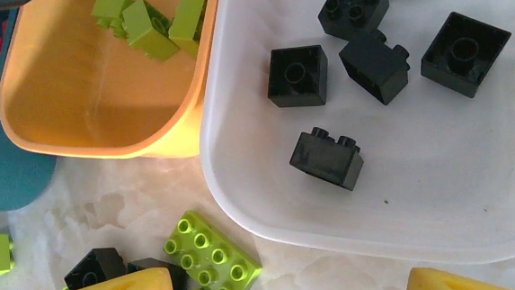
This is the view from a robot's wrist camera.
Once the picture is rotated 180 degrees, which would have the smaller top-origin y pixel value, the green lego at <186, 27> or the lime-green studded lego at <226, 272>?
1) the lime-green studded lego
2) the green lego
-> 1)
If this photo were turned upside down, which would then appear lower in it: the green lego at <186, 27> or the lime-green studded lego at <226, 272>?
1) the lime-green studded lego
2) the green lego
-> 2)
